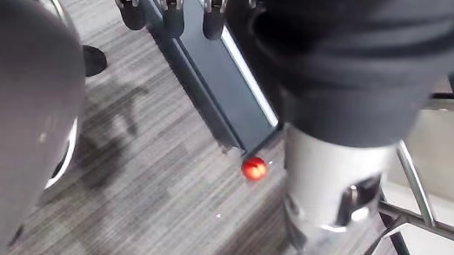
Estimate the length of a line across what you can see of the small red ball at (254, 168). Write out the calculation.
Physical span ≈ 6.2 cm
Endpoints: (242, 168), (266, 168)
Apparent span = 266 − 242 = 24 px
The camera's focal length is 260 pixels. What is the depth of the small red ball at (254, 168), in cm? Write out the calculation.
Distance from the camera = focal length × physical span / apparent span = 260 × 6.2 / 24 = 67.2 cm
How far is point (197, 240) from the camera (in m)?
0.666
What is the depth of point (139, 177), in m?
0.619
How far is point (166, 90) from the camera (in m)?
0.646
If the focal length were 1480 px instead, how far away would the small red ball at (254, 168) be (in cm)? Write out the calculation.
Distance from the camera = focal length × physical span / apparent span = 1480 × 6.2 / 24 = 382.3 cm
